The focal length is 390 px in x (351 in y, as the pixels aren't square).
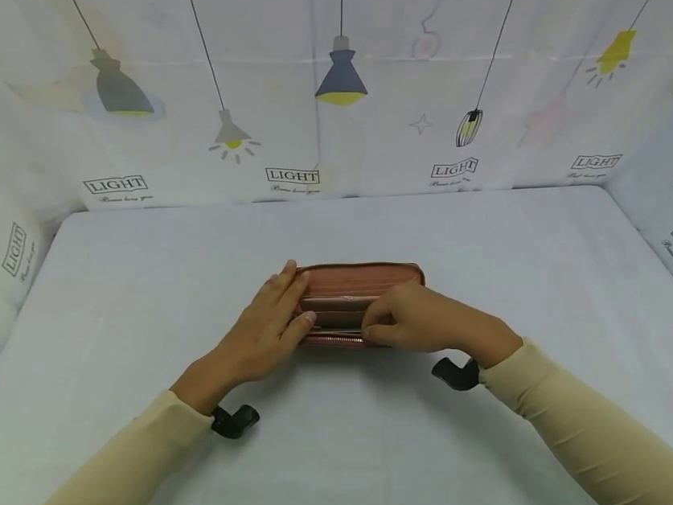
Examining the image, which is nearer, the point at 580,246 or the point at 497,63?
the point at 497,63

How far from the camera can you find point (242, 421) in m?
0.418

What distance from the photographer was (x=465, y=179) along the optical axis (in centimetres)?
73.2

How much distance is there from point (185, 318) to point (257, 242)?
0.604 ft

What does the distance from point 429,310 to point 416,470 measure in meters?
0.218

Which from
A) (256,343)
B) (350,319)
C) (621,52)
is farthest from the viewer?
(621,52)

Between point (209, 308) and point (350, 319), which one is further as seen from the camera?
point (209, 308)

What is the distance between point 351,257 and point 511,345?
332 mm

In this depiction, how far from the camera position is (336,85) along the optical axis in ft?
1.812

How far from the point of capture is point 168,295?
60.5 cm

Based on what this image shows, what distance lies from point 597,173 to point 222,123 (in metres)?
0.700

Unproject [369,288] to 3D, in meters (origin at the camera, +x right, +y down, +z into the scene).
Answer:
(0.044, 0.054, 0.518)

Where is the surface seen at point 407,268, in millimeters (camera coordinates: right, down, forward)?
(98, 24, 533)

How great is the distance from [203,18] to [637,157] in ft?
2.424

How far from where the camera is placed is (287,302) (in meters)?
0.460

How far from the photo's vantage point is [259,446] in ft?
1.484

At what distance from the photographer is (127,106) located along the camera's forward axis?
1.845 ft

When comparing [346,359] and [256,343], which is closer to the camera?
[256,343]

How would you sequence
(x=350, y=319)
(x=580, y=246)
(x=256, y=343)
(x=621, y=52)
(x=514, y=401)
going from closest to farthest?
(x=514, y=401)
(x=256, y=343)
(x=350, y=319)
(x=621, y=52)
(x=580, y=246)

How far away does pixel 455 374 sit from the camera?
0.398 metres

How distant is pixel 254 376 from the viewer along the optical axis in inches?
15.84

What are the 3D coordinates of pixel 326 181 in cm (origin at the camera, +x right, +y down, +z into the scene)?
(-1.7, -13.7, 69.2)

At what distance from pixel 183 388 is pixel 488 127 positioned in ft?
1.947
